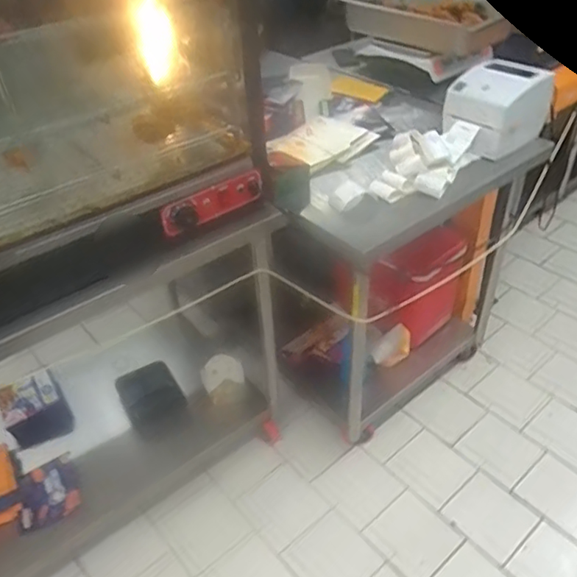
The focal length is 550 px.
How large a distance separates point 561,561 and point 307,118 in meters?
1.374

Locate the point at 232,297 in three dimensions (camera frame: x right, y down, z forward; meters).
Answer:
(-0.196, 0.032, 1.917)

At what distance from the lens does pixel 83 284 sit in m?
1.002

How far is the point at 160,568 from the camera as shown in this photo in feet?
4.931

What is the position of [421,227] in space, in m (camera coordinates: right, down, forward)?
(0.304, -0.139, 1.263)

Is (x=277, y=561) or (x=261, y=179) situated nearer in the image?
(x=261, y=179)

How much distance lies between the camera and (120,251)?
1.025 meters

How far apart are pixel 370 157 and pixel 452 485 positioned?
0.979 meters

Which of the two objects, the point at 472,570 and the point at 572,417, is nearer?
the point at 472,570

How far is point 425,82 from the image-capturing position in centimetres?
173.5

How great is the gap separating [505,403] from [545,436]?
158 mm

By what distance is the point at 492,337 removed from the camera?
82.17 inches

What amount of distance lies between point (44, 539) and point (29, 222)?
2.921 feet

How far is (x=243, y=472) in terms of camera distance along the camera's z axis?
165.3 cm

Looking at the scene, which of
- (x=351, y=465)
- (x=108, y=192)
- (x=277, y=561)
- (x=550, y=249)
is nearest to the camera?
(x=108, y=192)

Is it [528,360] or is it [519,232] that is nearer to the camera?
[528,360]

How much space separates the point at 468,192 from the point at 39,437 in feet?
4.527

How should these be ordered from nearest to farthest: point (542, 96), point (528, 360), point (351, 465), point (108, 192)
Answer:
point (108, 192) < point (542, 96) < point (351, 465) < point (528, 360)

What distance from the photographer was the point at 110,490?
4.930 feet

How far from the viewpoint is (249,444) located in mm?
1678

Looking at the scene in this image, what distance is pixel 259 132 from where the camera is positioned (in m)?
1.132

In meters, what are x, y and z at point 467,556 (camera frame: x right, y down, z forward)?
(0.472, 0.704, 1.450)

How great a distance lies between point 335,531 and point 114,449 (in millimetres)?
672
